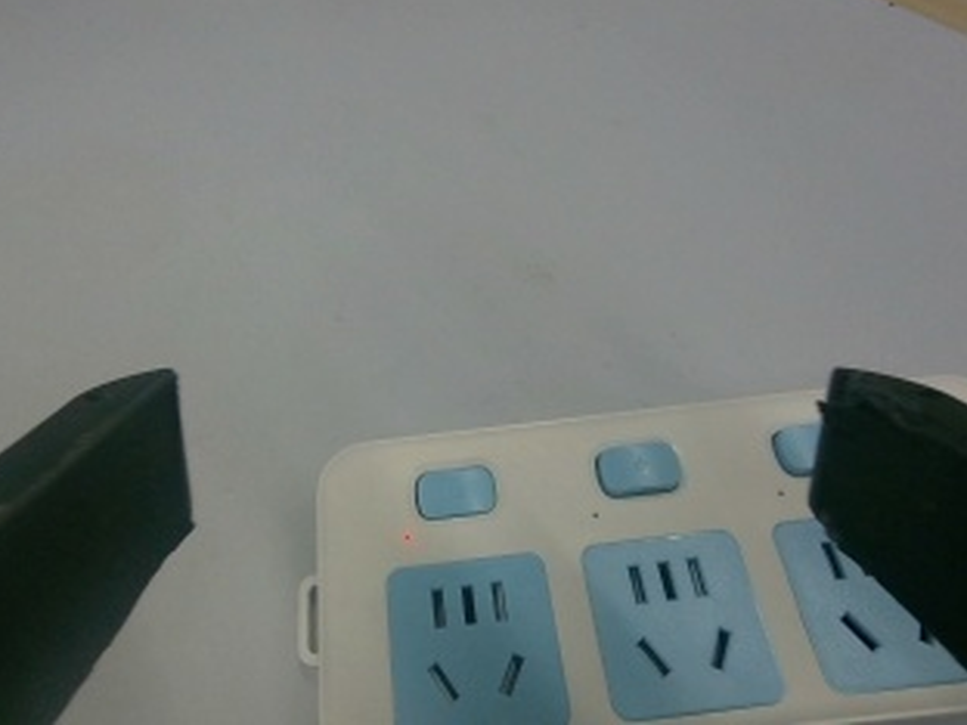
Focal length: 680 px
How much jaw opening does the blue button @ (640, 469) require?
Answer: 1.1 centimeters
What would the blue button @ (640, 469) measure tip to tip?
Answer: 1.8 centimeters
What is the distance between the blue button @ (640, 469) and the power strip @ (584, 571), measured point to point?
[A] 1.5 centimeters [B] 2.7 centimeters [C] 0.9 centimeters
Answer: B
